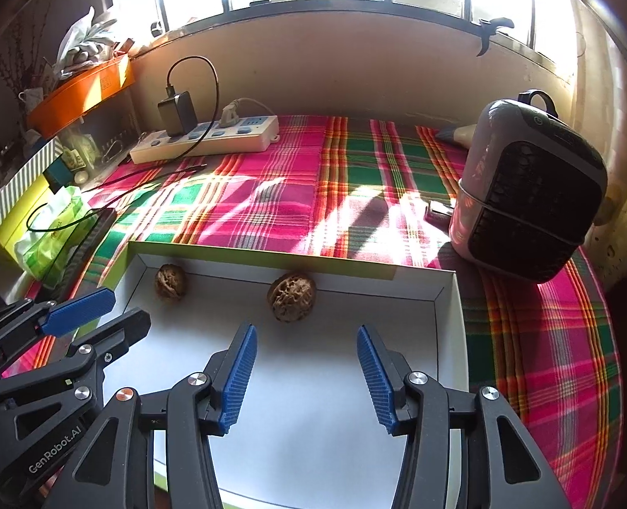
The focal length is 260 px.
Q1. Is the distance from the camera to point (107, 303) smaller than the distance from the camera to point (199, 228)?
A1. Yes.

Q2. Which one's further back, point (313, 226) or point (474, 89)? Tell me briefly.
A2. Between point (313, 226) and point (474, 89), the more distant from the lens is point (474, 89).

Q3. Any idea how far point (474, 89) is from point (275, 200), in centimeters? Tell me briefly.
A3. Point (275, 200) lies at a distance from point (474, 89) of about 40.3cm.

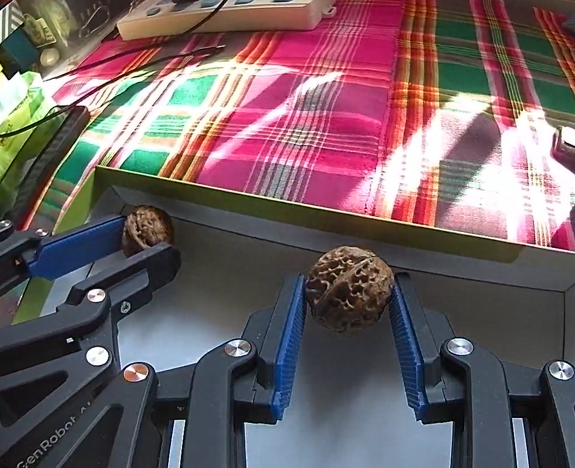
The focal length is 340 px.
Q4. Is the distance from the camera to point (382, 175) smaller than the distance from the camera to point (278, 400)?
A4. No.

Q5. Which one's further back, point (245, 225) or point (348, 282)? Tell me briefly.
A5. Between point (245, 225) and point (348, 282), the more distant from the lens is point (245, 225).

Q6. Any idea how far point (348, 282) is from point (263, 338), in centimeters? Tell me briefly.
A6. Point (263, 338) lies at a distance from point (348, 282) of about 3.4cm.

